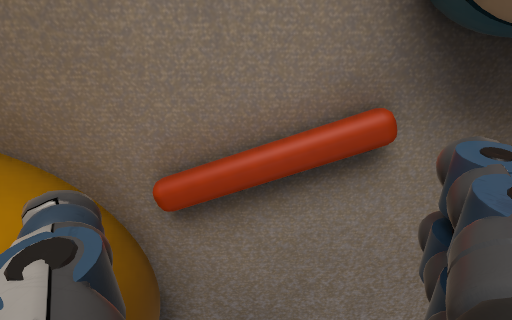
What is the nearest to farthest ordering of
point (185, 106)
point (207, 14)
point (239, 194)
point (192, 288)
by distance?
point (207, 14) < point (185, 106) < point (239, 194) < point (192, 288)

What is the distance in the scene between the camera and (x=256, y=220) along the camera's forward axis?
0.210 metres

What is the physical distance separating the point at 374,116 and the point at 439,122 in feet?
0.163

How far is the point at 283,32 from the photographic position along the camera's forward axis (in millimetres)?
156

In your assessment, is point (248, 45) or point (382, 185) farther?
point (382, 185)

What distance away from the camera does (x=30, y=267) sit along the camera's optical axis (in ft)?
0.225

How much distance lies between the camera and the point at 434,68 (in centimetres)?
16.6

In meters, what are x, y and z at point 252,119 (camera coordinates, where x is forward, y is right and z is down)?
(0.177, -0.002, -0.024)

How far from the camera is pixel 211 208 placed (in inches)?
8.04

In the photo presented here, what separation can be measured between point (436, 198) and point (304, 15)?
0.495ft

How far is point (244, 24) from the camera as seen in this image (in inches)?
6.06

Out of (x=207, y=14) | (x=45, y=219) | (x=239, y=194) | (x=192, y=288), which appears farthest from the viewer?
(x=192, y=288)

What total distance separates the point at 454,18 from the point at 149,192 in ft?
0.650

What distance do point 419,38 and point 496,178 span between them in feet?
0.373

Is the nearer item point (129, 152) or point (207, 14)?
point (207, 14)

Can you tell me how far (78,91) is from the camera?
16.7 centimetres

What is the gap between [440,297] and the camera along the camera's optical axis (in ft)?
0.270

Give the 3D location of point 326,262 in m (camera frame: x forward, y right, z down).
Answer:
(0.230, 0.054, 0.079)

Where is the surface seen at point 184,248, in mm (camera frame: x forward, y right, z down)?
(219, -52, 65)

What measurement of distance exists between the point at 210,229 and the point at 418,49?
0.170 meters

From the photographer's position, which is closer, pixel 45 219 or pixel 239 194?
pixel 45 219

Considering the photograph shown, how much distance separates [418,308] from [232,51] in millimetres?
259

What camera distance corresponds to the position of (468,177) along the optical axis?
82 mm
